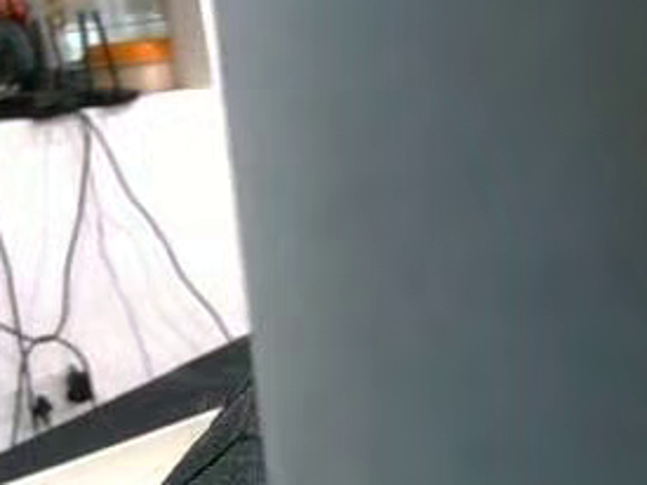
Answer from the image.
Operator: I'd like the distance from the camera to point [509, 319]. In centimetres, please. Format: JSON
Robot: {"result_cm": 4.8}
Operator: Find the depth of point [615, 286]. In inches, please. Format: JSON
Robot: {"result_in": 1.8}
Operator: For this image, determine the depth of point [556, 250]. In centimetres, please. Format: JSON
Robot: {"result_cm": 4.5}
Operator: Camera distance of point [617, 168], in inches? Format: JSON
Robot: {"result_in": 1.7}
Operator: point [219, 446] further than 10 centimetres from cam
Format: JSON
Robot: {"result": false}
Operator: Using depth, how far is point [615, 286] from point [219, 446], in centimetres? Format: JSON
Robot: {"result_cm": 4.8}
